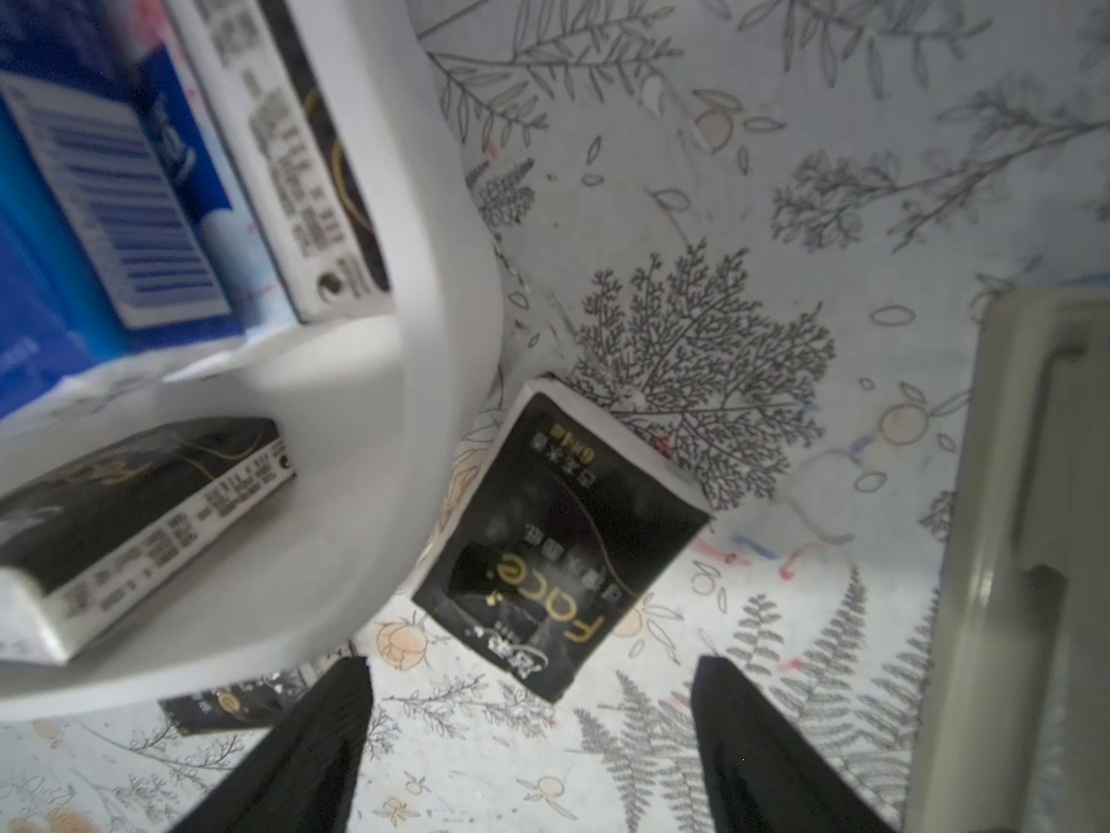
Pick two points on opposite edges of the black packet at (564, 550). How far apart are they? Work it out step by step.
Physical size ≈ 4.3 cm
Opposite edges: (475, 482), (634, 603)
Apparent size = √((634 − 475)² + (603 − 482)²) = 200 px
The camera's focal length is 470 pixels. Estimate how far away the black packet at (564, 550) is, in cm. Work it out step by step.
Distance from the camera = focal length × physical size / apparent size = 470 × 4.3 / 200 = 10.1 cm
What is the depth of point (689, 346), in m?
0.108
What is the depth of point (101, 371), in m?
0.069
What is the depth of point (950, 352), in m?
0.097
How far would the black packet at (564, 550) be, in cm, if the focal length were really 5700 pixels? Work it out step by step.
Distance from the camera = focal length × physical size / apparent size = 5700 × 4.3 / 200 = 122.5 cm
